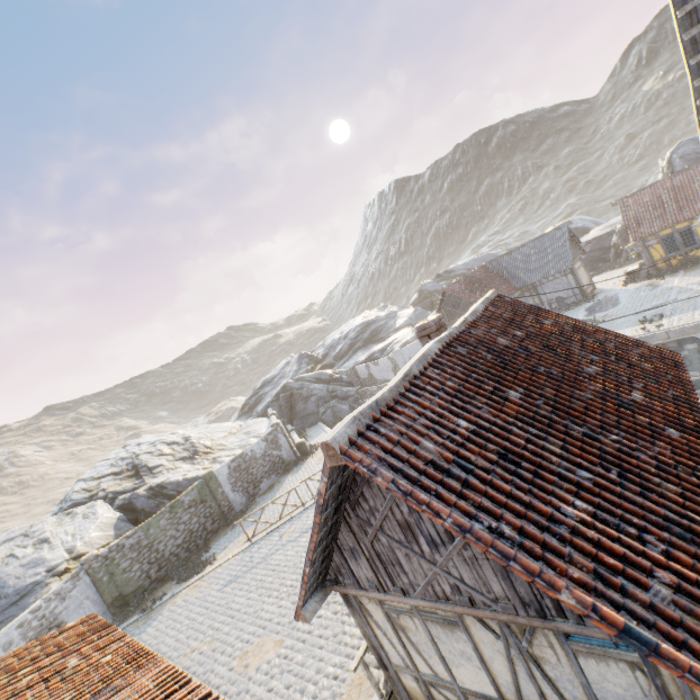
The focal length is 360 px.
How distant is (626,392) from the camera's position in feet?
20.8

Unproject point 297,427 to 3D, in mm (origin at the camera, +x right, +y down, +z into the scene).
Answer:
(-5174, 7612, 35445)

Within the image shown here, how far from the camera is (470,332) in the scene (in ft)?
24.5

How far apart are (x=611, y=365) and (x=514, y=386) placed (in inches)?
116

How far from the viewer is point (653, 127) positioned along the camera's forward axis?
72554 millimetres

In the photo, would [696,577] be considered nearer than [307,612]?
Yes

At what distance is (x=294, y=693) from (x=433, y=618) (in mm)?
5561

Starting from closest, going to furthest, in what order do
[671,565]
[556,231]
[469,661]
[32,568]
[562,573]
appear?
1. [562,573]
2. [671,565]
3. [469,661]
4. [32,568]
5. [556,231]

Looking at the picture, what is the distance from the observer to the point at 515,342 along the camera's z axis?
741cm

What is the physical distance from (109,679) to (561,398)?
31.4 feet

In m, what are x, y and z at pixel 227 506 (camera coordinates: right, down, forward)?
(-7.25, 9.31, 21.33)

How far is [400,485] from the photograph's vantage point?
3.82 meters

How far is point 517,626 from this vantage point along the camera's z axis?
4793 mm

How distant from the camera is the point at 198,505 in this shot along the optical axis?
20.4 meters

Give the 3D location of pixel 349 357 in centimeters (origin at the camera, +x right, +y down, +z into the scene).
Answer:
(-10, 91, 4329)

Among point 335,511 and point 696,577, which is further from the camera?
point 335,511

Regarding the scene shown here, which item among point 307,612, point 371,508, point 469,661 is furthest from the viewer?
point 307,612

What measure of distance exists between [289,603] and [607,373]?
11.4m

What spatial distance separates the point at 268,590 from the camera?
1296cm

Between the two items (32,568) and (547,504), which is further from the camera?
(32,568)

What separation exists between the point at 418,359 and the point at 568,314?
26.0m

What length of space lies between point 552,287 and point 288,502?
2600 cm

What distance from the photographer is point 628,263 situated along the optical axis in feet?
106
